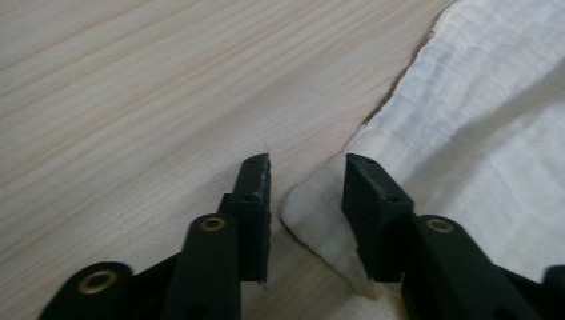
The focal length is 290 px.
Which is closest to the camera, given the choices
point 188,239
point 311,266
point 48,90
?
point 188,239

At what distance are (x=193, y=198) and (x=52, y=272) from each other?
0.182 feet

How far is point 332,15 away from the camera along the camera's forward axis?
0.474ft

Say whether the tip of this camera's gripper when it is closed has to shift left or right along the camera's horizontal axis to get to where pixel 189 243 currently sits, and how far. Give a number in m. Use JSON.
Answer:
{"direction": "left", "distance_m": 0.030}

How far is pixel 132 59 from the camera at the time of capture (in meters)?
0.134

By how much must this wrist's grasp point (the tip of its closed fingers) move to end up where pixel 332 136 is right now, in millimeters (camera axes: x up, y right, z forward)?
(17, 11, 8)

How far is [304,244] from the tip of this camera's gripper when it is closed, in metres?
0.025

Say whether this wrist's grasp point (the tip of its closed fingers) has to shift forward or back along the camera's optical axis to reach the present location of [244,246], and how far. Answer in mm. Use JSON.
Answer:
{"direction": "back", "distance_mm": 39}

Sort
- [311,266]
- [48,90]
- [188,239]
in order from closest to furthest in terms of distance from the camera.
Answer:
[188,239]
[311,266]
[48,90]

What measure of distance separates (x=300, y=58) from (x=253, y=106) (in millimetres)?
33

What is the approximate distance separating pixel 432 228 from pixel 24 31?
0.191m

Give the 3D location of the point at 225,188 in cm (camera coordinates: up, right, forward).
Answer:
(-1.1, -2.2, 11.4)

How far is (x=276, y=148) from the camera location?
0.120 metres

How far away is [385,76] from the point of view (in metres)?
0.132

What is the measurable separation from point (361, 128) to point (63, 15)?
155 millimetres

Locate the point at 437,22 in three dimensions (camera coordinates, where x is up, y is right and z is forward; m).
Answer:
(0.069, 0.078, 0.144)

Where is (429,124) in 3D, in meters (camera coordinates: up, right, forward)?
(0.015, 0.063, 0.124)

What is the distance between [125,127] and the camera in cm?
12.2

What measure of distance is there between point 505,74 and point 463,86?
22 millimetres

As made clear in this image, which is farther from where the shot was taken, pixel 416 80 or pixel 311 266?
pixel 416 80

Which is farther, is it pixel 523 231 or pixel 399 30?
pixel 399 30

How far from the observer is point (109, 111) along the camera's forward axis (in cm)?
12.5

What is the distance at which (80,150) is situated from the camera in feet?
0.390

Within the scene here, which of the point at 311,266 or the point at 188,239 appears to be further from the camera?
the point at 311,266

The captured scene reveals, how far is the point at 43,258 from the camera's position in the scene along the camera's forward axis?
10.5 cm

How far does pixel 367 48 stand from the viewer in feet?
0.451

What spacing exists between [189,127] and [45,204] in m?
0.062
